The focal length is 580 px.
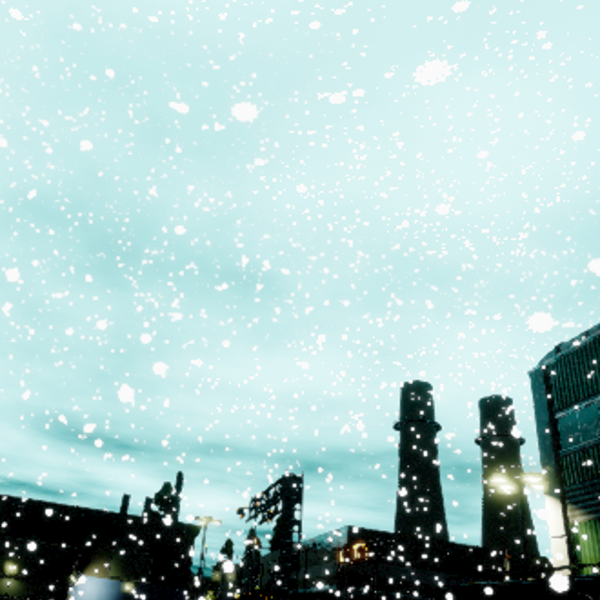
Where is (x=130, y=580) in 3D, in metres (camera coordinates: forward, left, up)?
(49.02, 15.56, -25.62)

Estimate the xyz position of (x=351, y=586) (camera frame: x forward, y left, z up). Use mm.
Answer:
(44379, -3577, -22171)

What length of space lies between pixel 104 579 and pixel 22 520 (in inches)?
361

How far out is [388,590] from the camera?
45353mm

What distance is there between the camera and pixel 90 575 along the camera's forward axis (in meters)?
48.2

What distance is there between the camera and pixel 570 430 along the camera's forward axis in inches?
1041

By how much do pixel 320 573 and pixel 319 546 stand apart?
2276mm

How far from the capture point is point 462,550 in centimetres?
4851

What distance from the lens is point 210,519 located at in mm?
43114

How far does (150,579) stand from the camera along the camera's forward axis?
49.7 metres

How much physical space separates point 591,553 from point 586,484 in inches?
101

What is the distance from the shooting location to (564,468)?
85.3ft

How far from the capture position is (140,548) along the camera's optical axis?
166 ft

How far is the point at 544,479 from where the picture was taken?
2601cm

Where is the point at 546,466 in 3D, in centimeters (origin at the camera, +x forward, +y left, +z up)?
(2672, -1019, -734)
